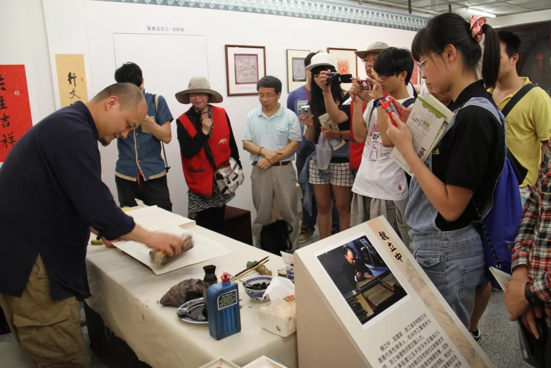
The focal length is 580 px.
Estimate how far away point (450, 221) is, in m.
2.044
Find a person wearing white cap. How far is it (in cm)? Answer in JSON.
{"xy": [339, 158], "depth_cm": 394.5}
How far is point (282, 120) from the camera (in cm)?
427.3
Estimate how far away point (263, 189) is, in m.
4.352
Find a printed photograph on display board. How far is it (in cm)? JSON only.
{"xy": [362, 278], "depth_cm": 192.4}
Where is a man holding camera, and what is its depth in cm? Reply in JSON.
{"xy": [376, 157], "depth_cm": 306.5}
